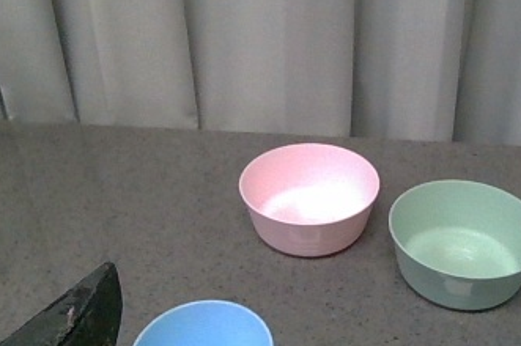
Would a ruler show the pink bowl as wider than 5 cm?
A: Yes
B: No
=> A
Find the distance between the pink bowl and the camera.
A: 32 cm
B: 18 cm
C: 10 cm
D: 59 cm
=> D
